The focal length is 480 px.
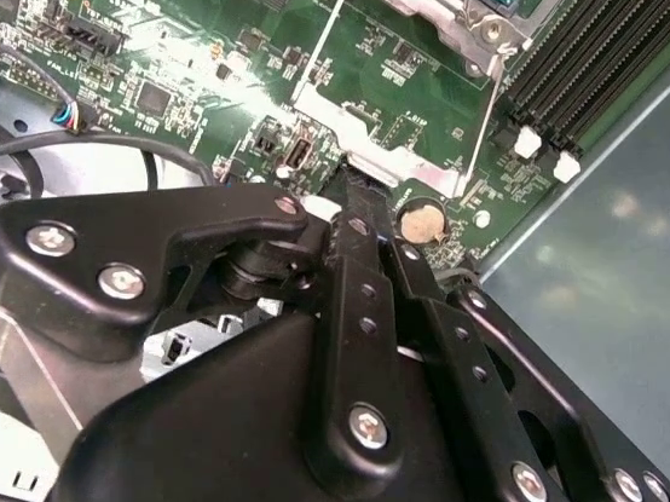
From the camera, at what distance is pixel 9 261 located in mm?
63

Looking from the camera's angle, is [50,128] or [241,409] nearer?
[241,409]

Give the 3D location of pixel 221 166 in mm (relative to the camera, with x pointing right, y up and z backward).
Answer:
(-48, 36, -200)

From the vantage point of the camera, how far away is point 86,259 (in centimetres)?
6.9

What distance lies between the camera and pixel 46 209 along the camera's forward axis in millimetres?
74

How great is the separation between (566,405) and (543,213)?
127 mm

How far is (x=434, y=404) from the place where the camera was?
0.085 meters

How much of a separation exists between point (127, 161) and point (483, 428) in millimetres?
192

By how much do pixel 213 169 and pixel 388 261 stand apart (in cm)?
10.2

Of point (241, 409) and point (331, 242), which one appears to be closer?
point (241, 409)

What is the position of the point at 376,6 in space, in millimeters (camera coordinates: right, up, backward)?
(15, 86, -165)

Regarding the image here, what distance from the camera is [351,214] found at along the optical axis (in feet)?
0.440

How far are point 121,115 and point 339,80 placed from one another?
0.287 ft

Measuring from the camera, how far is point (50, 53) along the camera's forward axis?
172 mm

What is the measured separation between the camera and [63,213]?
2.95 inches

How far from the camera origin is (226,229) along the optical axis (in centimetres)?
9.7

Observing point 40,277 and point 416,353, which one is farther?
point 416,353
